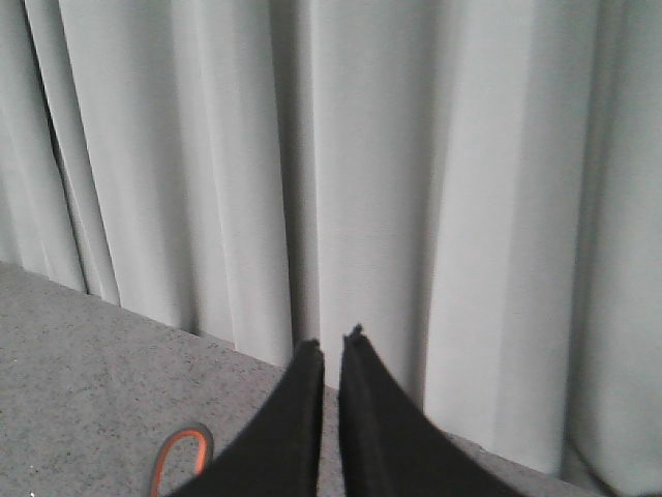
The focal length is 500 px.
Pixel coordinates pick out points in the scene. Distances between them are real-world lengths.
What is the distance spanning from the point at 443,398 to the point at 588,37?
1.070 ft

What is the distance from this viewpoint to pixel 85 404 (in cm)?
50.6

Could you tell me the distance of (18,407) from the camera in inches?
19.75

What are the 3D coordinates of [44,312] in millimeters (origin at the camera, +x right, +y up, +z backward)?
(-371, -95, -653)

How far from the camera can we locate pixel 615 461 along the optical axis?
0.46 meters

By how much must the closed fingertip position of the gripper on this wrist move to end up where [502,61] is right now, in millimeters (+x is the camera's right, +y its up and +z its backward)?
(111, 150, -224)

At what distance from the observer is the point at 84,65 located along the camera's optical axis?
1.732ft

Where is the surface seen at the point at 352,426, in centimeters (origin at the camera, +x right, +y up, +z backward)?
(0.3, -3.3, -8.8)

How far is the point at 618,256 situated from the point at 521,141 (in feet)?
0.43

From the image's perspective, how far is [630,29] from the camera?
0.34 meters

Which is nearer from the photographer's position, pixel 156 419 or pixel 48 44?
pixel 156 419

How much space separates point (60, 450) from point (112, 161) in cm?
29.7

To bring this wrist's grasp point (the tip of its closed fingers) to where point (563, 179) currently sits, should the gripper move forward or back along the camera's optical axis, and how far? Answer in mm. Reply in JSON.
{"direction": "forward", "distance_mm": 243}

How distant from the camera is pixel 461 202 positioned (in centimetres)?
40.0

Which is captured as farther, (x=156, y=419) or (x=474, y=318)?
(x=156, y=419)

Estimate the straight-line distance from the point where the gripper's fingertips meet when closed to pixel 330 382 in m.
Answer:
0.44

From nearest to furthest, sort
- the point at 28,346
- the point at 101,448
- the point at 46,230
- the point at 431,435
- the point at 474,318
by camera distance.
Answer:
the point at 431,435, the point at 474,318, the point at 101,448, the point at 28,346, the point at 46,230

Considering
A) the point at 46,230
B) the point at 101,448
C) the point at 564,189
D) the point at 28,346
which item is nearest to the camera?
the point at 564,189

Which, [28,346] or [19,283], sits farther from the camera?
[19,283]

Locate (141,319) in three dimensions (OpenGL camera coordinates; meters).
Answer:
(-0.244, -0.103, -0.642)

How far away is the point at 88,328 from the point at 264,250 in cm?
27.1

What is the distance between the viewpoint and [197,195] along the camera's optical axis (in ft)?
1.91

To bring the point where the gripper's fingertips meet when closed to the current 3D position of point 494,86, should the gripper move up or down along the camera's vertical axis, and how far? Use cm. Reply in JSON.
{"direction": "up", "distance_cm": 13.6}

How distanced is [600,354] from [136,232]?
499 mm

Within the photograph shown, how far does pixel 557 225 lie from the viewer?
37.4 cm

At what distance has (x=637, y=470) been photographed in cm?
45.0

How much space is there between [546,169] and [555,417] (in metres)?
0.22
